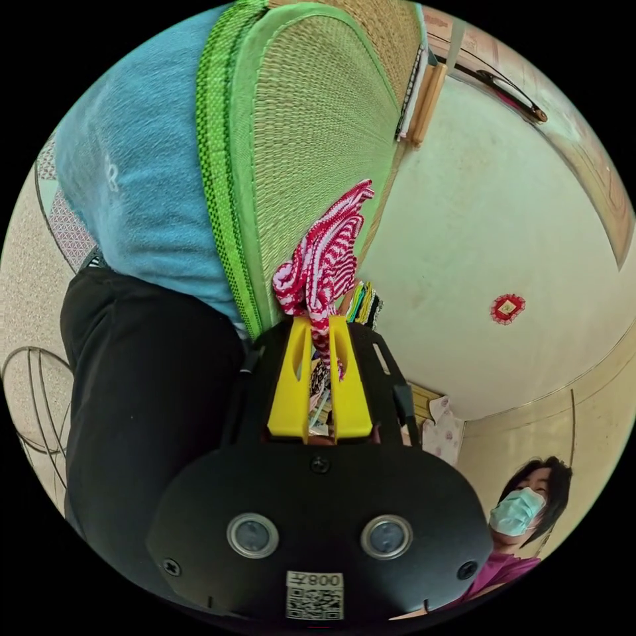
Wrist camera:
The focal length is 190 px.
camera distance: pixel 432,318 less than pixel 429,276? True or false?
False

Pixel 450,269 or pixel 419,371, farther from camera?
Pixel 419,371

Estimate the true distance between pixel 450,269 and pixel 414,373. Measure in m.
Around 1.75 m

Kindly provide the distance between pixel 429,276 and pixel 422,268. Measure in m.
Around 0.09 m

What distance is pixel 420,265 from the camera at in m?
Around 1.29 m

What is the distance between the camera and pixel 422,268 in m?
Around 1.30 m

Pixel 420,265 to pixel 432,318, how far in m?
Around 0.59 m

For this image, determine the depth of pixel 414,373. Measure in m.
Around 2.46 m

